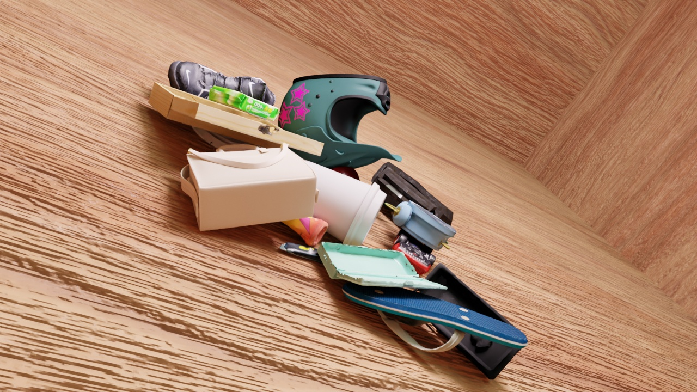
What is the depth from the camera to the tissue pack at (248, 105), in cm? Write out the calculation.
Opposite edges: (209, 90), (278, 114)
Real size across the view: about 14.4 cm
Size in pixels = sqrt((278 - 209)^2 + (114 - 90)^2) = 73 px
Focal length: about 500 px
Distance = focal length * real size / size in pixels = 500 * 14.4 / 73 = 98.6 cm
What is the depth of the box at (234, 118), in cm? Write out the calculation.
Opposite edges: (149, 97), (321, 152)
Real size across the view: about 33.7 cm
Size in pixels = sqrt((321 - 149)^2 + (152 - 97)^2) = 181 px
Distance = focal length * real size / size in pixels = 500 * 33.7 / 181 = 93.1 cm
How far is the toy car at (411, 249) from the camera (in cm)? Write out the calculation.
Opposite edges: (394, 240), (431, 266)
Real size across the view: about 9.2 cm
Size in pixels = sqrt((431 - 394)^2 + (266 - 240)^2) = 45 px
Distance = focal length * real size / size in pixels = 500 * 9.2 / 45 = 102.2 cm
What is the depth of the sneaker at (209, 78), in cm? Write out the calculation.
Opposite edges: (168, 72), (275, 98)
Real size across the view: about 23.5 cm
Size in pixels = sqrt((275 - 168)^2 + (98 - 72)^2) = 110 px
Distance = focal length * real size / size in pixels = 500 * 23.5 / 110 = 106.8 cm
